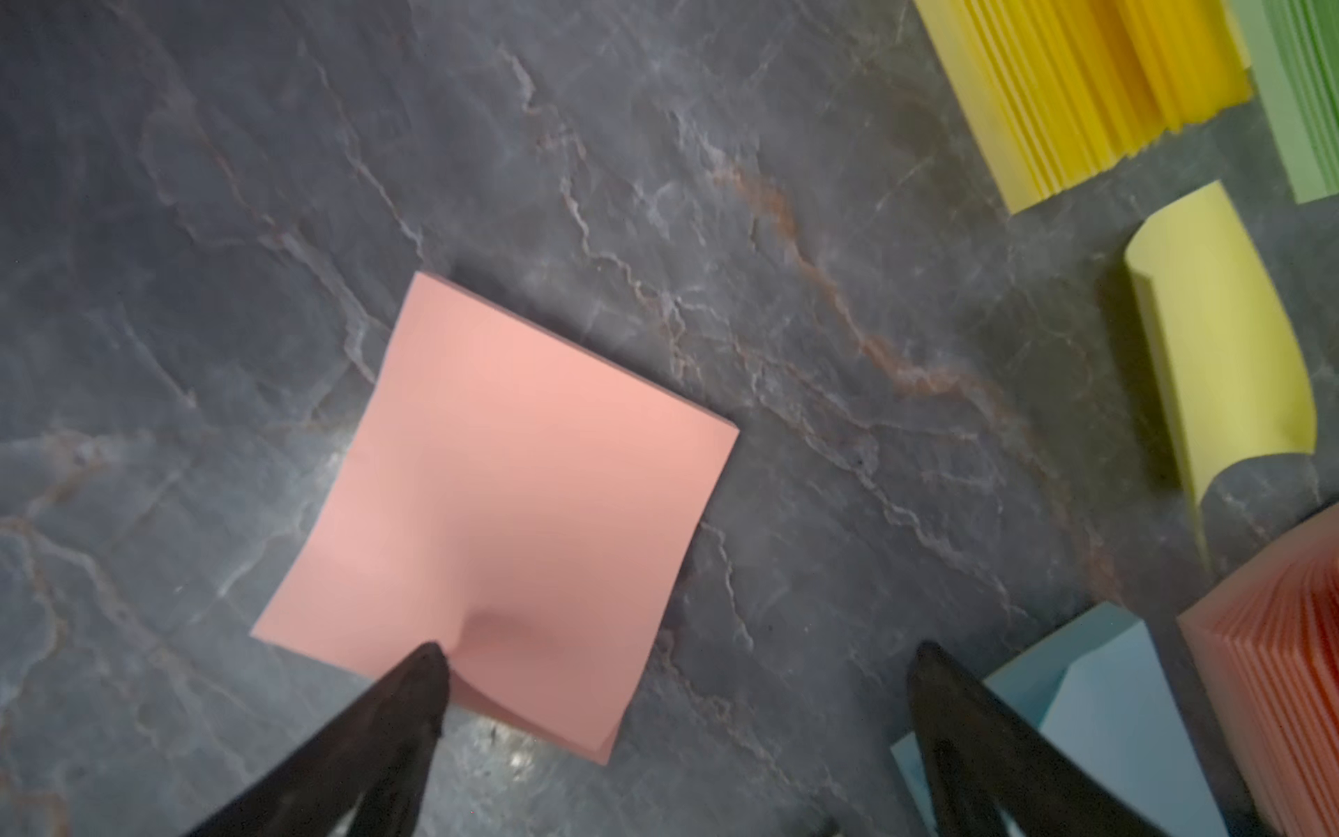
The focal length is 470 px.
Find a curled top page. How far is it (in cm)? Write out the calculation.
Position in the image: (513, 507)
Endpoints: (346, 457), (671, 588)
Span in the image = sqrt((671 - 346)^2 + (588 - 457)^2) = 350 px
Actual span: about 8.1 cm
Distance = focal length * actual span / span in the image = 470 * 8.1 / 350 = 10.9 cm
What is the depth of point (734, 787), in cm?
12.3
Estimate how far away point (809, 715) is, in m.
0.126
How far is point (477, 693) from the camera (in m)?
0.112
